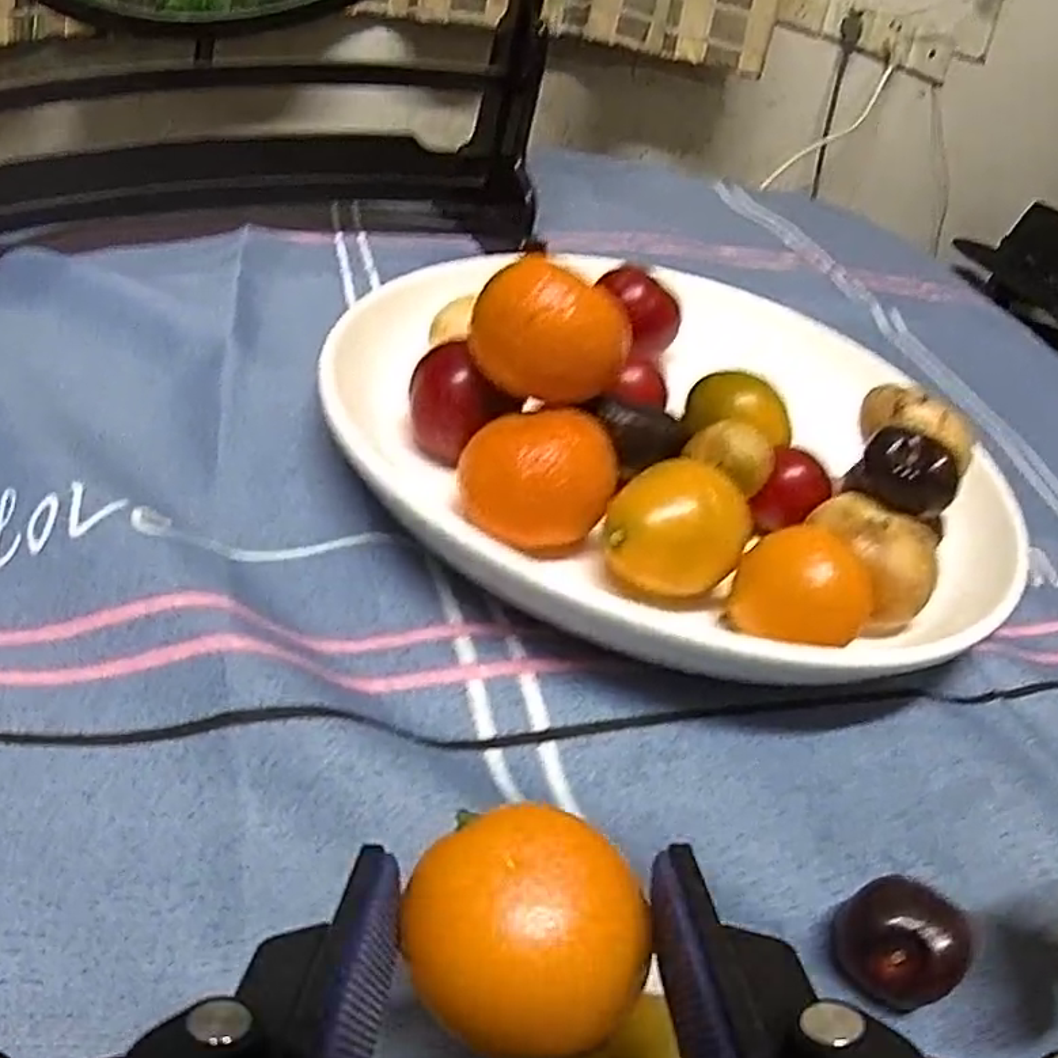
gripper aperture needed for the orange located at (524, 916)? 0.035 meters
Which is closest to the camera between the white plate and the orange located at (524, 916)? The orange
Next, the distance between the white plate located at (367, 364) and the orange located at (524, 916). 0.221 meters
